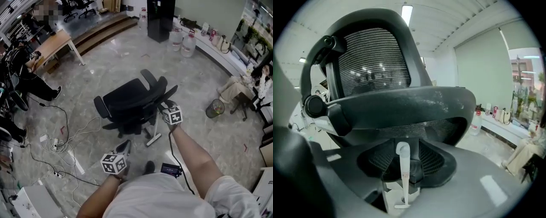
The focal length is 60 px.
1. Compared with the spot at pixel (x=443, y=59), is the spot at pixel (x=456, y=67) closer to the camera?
Yes.
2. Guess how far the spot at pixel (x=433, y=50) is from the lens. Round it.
About 2.4 meters.
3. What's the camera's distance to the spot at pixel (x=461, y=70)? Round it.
About 1.7 meters.
